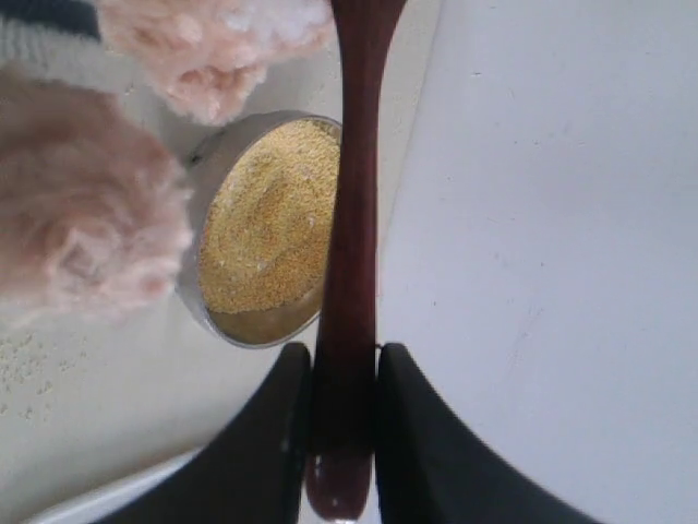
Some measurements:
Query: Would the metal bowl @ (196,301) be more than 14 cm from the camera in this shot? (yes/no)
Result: Yes.
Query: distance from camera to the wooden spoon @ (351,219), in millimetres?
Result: 110 mm or so.
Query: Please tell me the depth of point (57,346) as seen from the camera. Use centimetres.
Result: Depth: 28.2 cm.
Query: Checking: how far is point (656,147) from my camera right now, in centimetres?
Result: Around 38.1 cm.
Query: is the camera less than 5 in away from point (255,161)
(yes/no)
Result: No.
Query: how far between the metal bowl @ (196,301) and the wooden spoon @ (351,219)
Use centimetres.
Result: Straight line: 16.9 cm.
